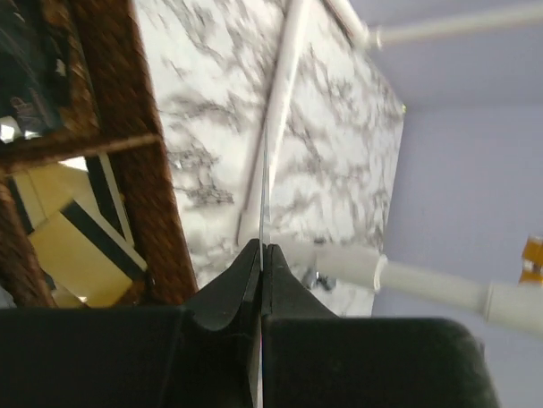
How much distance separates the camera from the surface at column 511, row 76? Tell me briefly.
The surface at column 511, row 76 lies at roughly 25 inches from the camera.
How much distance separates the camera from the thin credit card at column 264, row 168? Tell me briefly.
The thin credit card at column 264, row 168 lies at roughly 16 inches from the camera.
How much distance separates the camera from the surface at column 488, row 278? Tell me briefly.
The surface at column 488, row 278 lies at roughly 29 inches from the camera.
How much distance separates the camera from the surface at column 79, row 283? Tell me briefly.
The surface at column 79, row 283 lies at roughly 10 inches from the camera.
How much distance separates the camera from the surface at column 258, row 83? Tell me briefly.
The surface at column 258, row 83 lies at roughly 16 inches from the camera.
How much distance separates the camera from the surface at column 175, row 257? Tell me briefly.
The surface at column 175, row 257 lies at roughly 11 inches from the camera.
